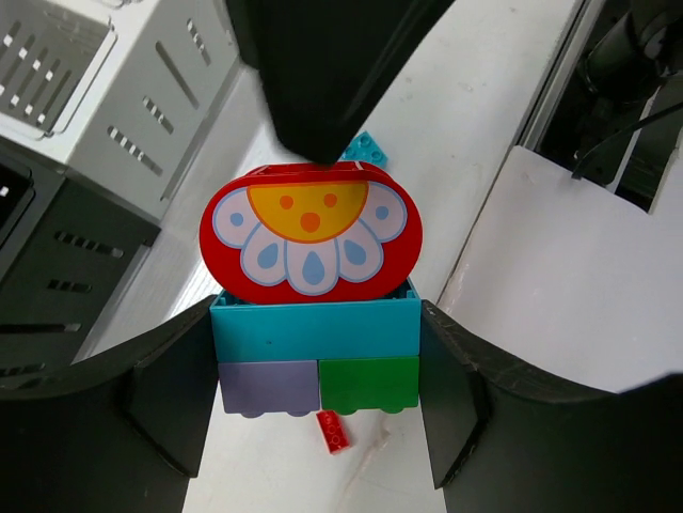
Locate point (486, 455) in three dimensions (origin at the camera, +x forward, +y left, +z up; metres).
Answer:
(0.076, -0.028, -0.036)

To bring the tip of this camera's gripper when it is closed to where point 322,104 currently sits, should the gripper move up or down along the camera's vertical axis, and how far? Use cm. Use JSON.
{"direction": "up", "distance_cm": 4.4}

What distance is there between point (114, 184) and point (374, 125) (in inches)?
8.57

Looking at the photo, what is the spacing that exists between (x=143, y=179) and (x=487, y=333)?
296mm

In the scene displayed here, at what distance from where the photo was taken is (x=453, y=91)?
1.244 ft

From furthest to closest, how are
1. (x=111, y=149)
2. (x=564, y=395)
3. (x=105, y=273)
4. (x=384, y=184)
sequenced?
(x=105, y=273) > (x=111, y=149) > (x=384, y=184) > (x=564, y=395)

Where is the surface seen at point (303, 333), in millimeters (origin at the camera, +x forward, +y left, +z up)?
(127, 9, -22)

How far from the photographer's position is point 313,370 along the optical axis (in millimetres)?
131

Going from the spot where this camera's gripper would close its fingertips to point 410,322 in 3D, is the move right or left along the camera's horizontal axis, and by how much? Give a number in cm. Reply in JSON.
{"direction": "right", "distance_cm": 2.9}

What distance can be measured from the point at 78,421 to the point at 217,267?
62mm

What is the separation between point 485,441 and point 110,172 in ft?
0.90

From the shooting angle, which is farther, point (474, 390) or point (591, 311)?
point (591, 311)

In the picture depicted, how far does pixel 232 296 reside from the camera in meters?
0.14

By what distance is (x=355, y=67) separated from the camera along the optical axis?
0.227ft

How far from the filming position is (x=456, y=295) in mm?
350

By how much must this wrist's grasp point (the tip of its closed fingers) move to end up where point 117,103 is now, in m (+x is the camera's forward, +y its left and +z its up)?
(0.101, 0.125, 0.112)

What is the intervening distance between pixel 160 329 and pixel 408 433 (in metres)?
0.27

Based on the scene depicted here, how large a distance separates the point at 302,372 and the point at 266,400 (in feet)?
0.05

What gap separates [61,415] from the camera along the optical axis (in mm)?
60

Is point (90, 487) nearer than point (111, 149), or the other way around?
point (90, 487)

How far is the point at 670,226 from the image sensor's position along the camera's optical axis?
361 mm

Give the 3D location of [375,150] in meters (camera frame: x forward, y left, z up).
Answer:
(0.346, -0.034, 0.091)

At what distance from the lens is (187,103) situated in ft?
1.05

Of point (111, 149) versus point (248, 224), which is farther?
point (111, 149)

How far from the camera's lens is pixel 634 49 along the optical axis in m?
0.31

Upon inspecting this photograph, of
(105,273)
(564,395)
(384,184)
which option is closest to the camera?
(564,395)

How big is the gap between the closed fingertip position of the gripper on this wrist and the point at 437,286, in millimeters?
224
